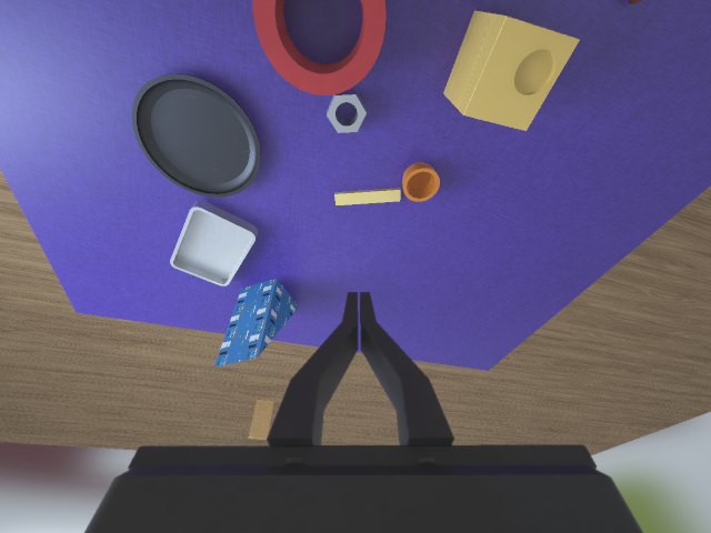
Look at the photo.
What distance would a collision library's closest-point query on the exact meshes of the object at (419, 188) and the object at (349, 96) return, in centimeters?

about 8 centimeters

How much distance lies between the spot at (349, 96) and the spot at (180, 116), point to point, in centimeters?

about 20 centimeters

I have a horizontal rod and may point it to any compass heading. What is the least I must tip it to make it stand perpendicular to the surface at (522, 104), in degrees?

about 90°

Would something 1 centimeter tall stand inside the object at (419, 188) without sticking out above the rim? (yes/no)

yes

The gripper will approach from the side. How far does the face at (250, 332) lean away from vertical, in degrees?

about 0°

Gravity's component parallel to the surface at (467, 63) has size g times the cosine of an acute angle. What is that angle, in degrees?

about 0°

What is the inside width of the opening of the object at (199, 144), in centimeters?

about 13 centimeters

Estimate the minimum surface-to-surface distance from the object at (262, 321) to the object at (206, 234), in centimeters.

about 3 centimeters

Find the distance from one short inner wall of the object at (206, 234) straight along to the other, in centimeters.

about 13 centimeters

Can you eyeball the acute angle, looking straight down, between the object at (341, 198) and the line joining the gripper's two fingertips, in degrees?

about 3°

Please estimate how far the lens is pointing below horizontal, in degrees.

about 47°

